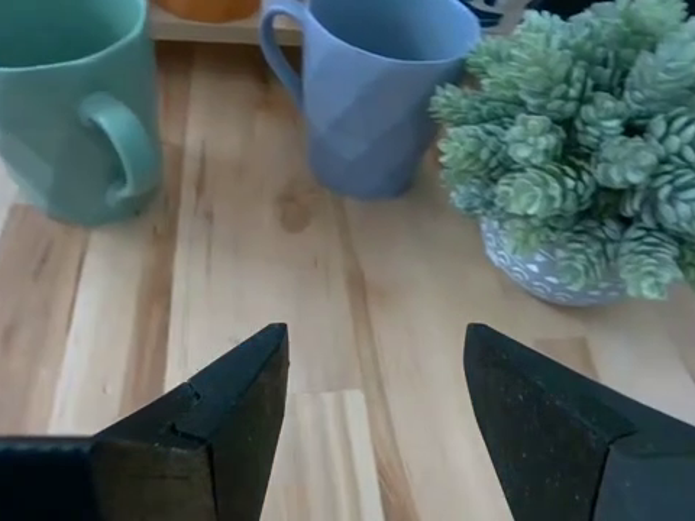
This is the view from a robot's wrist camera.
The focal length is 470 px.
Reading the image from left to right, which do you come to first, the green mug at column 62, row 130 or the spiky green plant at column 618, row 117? The green mug
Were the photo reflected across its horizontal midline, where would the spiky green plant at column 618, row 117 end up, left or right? Right
